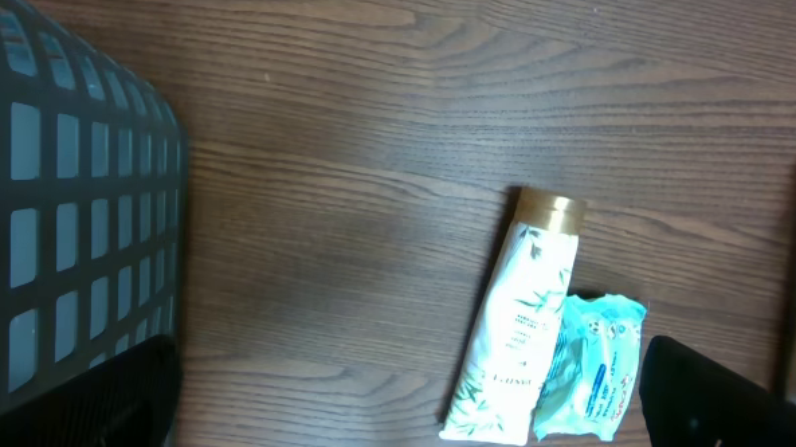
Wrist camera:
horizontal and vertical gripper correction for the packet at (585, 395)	right by 13.8 cm and down by 20.2 cm
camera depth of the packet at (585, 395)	33.0 cm
